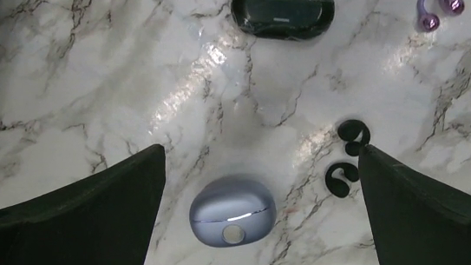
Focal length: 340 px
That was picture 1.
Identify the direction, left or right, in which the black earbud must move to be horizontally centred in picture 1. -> Left.
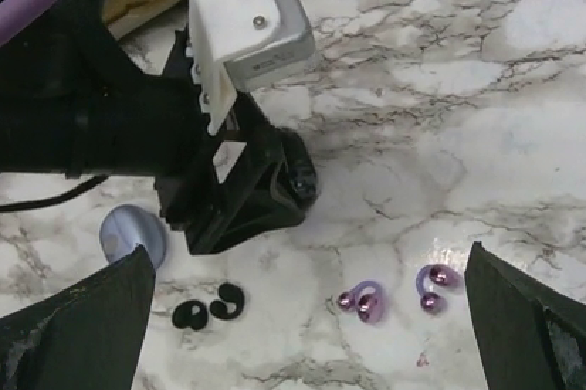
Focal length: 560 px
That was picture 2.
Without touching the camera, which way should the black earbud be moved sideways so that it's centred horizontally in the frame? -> Right.
